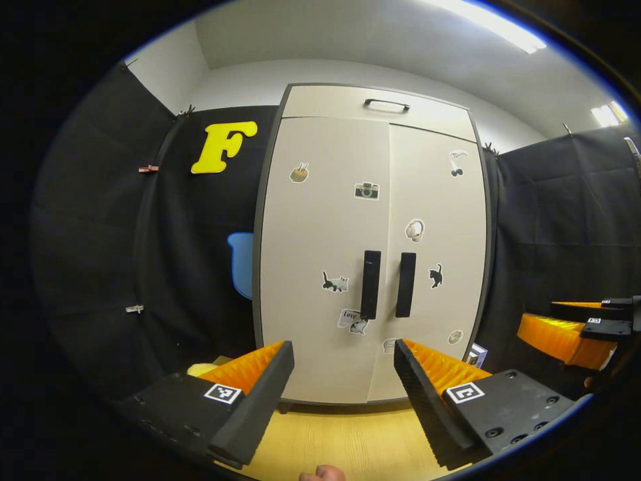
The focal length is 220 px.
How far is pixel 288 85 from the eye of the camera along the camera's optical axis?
1.501 feet

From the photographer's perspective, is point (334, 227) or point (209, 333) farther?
point (209, 333)

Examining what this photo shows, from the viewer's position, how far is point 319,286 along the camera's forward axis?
0.41m

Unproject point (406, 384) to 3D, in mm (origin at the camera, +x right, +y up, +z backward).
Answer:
(50, -101, -94)

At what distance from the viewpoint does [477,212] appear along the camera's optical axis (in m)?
0.39

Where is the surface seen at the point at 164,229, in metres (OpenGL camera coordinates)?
(-0.706, 0.057, -0.773)

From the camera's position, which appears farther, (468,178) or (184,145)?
(184,145)

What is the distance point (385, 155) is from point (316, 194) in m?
0.18

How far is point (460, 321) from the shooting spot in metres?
0.39

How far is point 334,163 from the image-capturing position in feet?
1.39

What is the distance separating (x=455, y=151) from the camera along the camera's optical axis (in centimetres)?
39.9

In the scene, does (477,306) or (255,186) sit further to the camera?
(255,186)

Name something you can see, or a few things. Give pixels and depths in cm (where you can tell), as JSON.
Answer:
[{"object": "small white box", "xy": [477, 353]}, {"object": "pale grey shoe cabinet", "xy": [377, 220], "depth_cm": 41.1}]

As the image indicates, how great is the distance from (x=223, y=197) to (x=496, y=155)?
145.9 cm

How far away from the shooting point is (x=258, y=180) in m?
0.87

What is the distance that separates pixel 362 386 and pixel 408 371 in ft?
1.41

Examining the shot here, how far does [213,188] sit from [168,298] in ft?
1.96

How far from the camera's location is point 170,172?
79.9 centimetres
